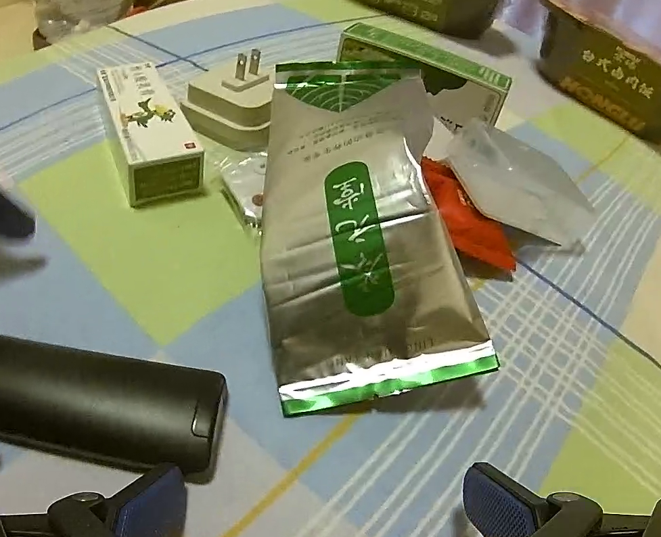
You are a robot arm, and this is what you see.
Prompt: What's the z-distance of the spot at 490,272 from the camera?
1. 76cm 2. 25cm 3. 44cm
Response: 2

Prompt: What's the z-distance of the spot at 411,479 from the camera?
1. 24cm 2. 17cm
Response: 2

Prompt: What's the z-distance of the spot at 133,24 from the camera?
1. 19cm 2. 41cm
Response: 2

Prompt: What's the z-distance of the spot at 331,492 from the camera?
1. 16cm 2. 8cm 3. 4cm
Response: 1

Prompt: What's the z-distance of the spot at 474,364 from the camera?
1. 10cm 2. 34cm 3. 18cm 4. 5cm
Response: 3

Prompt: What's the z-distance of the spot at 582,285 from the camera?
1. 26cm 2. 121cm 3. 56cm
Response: 1

